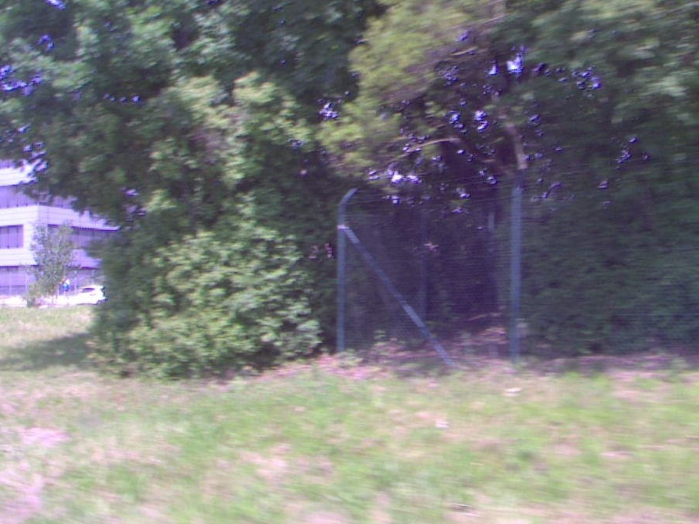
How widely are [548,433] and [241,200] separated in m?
8.33

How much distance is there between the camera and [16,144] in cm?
1443

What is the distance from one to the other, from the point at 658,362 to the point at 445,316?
15.5 ft

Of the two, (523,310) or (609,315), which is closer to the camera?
(609,315)

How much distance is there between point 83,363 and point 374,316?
15.6 ft

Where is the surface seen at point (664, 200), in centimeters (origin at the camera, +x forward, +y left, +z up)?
(1022, -438, 85)

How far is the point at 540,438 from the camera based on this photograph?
263 inches

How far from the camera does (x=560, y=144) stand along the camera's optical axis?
10.5m

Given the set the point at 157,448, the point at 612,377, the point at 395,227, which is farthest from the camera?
the point at 395,227

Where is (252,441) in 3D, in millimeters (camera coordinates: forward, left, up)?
(7369, 889, -1630)

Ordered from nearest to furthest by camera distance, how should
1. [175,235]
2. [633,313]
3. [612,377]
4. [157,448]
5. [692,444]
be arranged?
[692,444]
[157,448]
[612,377]
[633,313]
[175,235]

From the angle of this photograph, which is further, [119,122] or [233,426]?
[119,122]

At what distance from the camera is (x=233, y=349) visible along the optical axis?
36.4 ft

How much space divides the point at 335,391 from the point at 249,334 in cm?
251

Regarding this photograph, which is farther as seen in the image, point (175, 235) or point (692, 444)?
point (175, 235)

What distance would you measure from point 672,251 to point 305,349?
568cm

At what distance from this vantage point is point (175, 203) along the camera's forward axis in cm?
1116

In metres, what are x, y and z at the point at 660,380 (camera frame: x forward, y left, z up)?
(8.17, -3.50, -1.27)

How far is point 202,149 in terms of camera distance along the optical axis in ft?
39.1

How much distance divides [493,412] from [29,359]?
9.63 metres

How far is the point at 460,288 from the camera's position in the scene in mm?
15718

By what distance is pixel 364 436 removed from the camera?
22.7 feet

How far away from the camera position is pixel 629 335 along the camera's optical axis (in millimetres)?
10202
